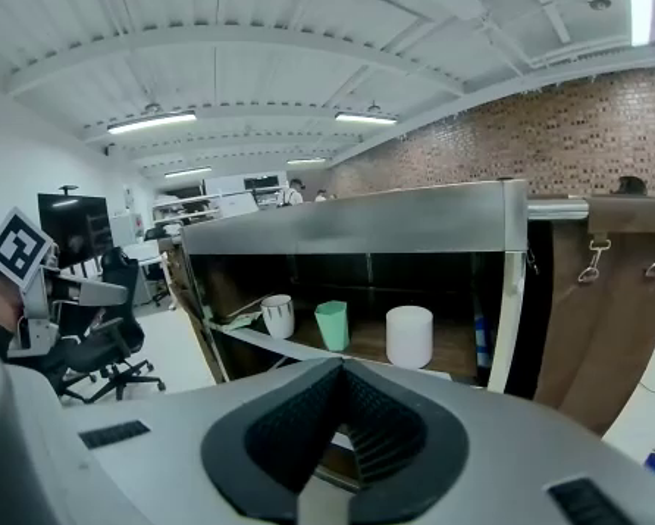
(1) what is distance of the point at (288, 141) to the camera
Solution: ~4.75 meters
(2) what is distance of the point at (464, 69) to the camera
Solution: ~2.18 meters
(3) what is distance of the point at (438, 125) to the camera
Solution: ~3.28 meters
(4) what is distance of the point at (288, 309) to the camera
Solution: ~0.52 meters
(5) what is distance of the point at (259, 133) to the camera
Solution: ~4.32 meters
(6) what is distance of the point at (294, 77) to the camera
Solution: ~2.42 meters
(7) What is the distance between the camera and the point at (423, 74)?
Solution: ~2.27 meters
